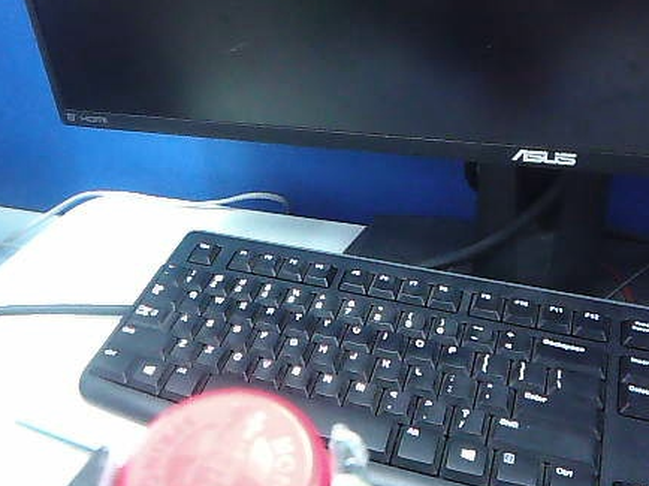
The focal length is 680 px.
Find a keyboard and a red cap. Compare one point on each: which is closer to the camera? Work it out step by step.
Keyboard: at (536, 414), depth ≈ 34.8 cm
Red cap: at (229, 474), depth ≈ 9.0 cm
Comparison: 9.0 < 34.8
Closer: red cap
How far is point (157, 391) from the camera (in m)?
0.399
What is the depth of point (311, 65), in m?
0.373
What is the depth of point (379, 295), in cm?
42.9
